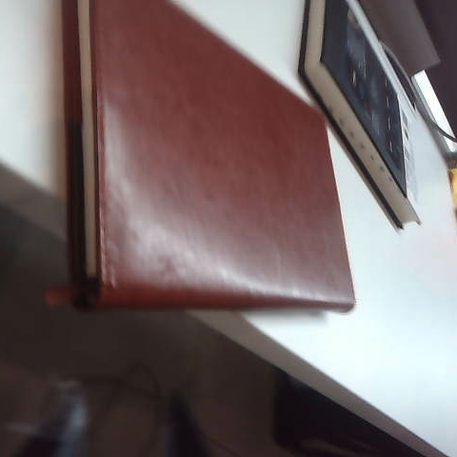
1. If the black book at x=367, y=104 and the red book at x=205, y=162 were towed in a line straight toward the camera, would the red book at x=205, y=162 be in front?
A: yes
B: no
A
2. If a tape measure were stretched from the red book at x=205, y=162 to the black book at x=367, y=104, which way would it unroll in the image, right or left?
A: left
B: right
B
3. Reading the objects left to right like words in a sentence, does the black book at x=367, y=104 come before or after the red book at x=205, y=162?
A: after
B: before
A
